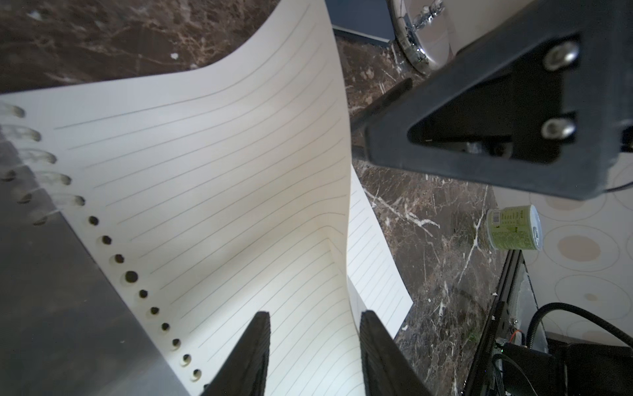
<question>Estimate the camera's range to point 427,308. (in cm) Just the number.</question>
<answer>26</answer>
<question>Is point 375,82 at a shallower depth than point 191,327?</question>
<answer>no</answer>
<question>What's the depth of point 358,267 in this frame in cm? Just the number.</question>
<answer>20</answer>
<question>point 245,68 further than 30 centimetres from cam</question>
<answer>no</answer>
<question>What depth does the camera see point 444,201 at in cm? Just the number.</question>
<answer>32</answer>
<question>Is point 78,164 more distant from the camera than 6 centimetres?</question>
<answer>yes</answer>
